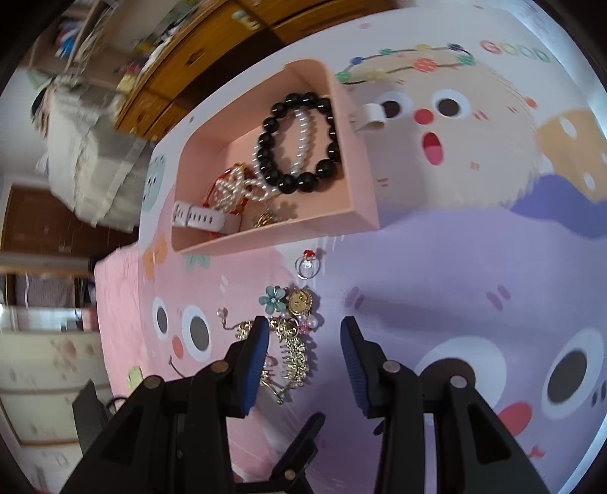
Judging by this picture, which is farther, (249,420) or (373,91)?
(249,420)

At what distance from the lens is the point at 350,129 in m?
0.116

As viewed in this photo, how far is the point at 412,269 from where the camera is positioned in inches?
5.06

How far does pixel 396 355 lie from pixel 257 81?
1.039 ft

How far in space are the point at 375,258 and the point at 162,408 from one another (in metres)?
0.136

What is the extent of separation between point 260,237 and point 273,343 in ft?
0.286

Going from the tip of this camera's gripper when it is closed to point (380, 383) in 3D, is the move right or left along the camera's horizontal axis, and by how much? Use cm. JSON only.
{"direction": "right", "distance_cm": 2.7}

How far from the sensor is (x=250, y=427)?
194 mm

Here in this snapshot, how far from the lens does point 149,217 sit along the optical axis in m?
0.342

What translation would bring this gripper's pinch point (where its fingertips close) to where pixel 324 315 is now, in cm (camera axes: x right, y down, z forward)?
(1.3, 0.0, 2.8)

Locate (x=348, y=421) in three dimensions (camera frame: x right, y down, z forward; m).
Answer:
(0.033, 0.119, 0.142)

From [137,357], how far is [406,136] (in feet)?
3.457

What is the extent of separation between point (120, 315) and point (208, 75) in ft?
3.673

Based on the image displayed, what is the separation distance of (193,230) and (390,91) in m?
0.217

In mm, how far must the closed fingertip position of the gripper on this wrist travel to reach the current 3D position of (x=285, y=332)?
44

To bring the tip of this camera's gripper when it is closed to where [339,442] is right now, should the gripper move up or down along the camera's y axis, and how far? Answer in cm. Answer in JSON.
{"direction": "down", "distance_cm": 10.8}

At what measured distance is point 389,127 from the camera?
0.137 metres

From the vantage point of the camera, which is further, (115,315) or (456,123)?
(115,315)

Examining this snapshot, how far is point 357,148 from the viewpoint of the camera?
123 mm

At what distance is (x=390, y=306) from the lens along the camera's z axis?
134 mm

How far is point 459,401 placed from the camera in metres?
0.053

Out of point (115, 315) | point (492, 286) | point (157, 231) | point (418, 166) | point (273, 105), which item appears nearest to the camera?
point (492, 286)

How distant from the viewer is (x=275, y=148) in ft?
0.610

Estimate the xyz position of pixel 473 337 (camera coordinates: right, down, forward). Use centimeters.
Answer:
(9.9, 4.4, 10.5)

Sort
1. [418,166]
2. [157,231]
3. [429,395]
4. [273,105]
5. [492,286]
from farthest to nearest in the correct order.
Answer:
1. [157,231]
2. [273,105]
3. [418,166]
4. [492,286]
5. [429,395]

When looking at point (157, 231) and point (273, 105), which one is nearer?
point (273, 105)

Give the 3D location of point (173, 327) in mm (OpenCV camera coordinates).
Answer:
(-181, 90, 276)
